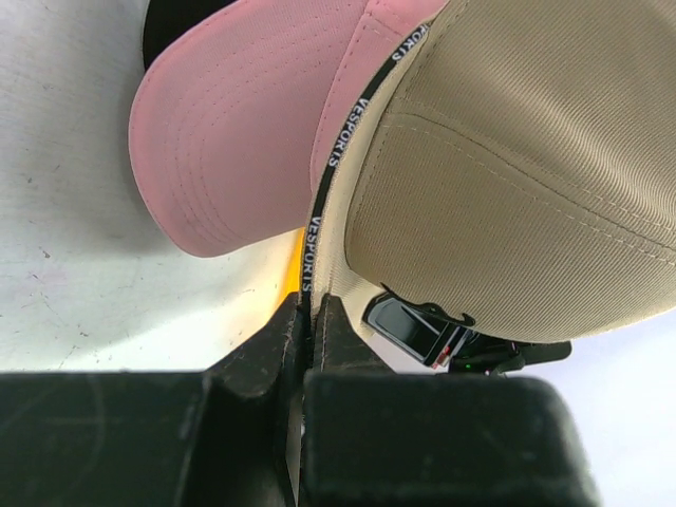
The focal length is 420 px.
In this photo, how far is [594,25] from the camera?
126mm

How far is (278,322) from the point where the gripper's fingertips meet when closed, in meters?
0.039

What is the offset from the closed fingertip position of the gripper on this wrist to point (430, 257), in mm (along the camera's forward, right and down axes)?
(0, 41, -17)

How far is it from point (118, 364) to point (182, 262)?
7.3cm

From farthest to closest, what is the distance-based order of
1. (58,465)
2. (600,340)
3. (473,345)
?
1. (600,340)
2. (473,345)
3. (58,465)

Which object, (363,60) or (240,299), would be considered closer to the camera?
(363,60)

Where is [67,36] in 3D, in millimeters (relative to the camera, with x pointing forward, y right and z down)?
(146, -94, -79)

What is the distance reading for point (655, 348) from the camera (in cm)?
66.7

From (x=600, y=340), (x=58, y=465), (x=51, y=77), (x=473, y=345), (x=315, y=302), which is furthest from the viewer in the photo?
(x=600, y=340)

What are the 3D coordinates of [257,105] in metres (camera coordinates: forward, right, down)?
(0.161, -0.028, -0.059)

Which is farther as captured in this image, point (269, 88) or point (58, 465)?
point (269, 88)

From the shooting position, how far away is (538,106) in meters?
0.127

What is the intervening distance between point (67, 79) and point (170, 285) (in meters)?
0.146

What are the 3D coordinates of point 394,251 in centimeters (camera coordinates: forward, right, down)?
(15.3, 2.4, -0.2)

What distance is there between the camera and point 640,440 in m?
0.679

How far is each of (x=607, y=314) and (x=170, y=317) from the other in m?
0.253

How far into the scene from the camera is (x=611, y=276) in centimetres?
13.5

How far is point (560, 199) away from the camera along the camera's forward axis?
0.134 meters

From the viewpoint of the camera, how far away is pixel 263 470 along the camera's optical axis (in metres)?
0.063

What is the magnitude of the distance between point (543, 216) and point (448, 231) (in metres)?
0.031

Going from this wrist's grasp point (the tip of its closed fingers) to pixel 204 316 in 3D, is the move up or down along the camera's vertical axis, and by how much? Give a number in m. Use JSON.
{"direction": "down", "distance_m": 0.031}

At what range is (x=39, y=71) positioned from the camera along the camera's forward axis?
0.466 feet

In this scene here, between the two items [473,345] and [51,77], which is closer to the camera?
[51,77]

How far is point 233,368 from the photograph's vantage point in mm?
82

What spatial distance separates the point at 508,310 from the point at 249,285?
0.289m

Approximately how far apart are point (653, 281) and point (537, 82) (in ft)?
0.252

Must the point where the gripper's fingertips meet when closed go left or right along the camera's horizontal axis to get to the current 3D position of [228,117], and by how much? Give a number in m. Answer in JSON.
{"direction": "left", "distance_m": 0.035}
